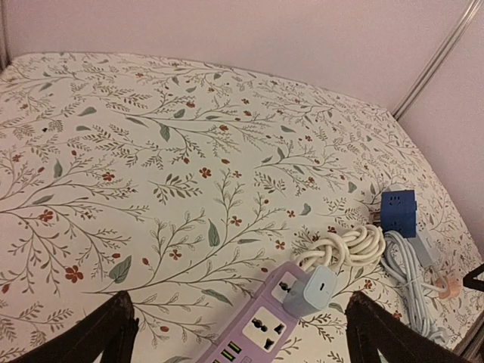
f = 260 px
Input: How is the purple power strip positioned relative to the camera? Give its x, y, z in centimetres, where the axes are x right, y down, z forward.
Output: (1.3, 14.4, 20.0)
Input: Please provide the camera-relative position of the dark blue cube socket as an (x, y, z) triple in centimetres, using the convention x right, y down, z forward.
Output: (24.9, 4.2, 35.0)
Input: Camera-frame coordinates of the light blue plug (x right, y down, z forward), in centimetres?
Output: (6.1, 10.1, 20.1)
